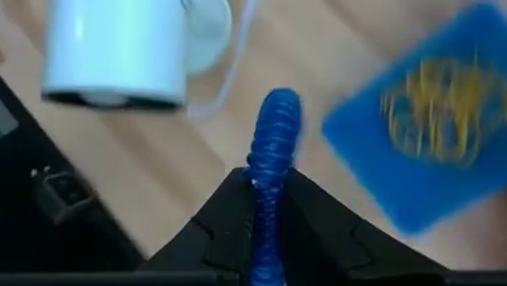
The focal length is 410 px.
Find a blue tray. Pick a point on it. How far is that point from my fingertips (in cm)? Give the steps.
Where the fingertips would meet: at (274, 193), depth ≈ 10.9 cm
Blue tray: at (420, 190), depth ≈ 36.3 cm
Forward = object depth - fingertip depth = 36.3 - 10.9 = 25.4 cm
Right of the fingertips ≈ 15.4 cm
Down from the fingertips ≈ 4.1 cm
Total distance = sqrt(forward^2 + right^2 + down^2) = sqrt(25.4^2 + 15.4^2 + 4.1^2) = 30.0 cm
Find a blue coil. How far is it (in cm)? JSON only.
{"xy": [269, 160], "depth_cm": 9.4}
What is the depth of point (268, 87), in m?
0.403
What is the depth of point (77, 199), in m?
0.435
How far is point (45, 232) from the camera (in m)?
0.470
